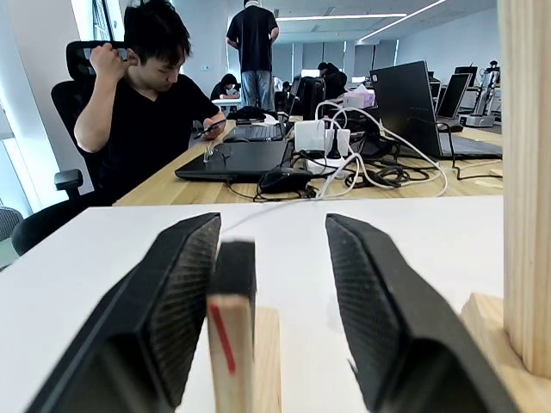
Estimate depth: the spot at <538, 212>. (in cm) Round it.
13 cm.

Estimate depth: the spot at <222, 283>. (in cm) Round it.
7 cm.

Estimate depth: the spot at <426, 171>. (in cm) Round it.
61 cm.

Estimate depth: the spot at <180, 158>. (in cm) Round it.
81 cm.

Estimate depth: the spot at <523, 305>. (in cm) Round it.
15 cm.

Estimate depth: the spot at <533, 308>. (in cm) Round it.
14 cm.

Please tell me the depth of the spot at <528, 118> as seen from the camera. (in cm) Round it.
12 cm.

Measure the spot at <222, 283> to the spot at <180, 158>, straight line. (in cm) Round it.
81 cm.

